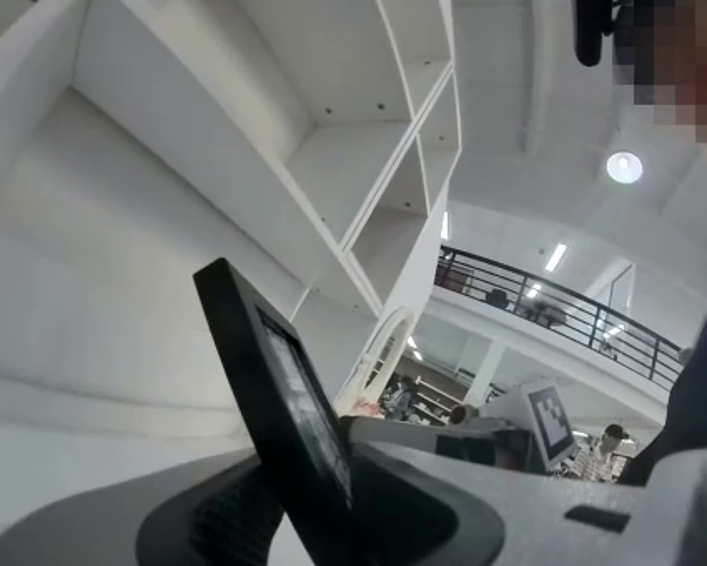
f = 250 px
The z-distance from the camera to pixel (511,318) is 3.740 m.
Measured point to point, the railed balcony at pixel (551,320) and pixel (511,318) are 1.075 m apart.
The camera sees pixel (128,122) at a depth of 0.247 m.
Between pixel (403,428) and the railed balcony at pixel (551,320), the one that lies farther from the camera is the railed balcony at pixel (551,320).
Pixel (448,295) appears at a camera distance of 4.122 m.
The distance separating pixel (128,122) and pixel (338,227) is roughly 0.353 m.
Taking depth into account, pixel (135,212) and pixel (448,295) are 4.273 m apart.
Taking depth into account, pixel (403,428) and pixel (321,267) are 0.385 m apart.
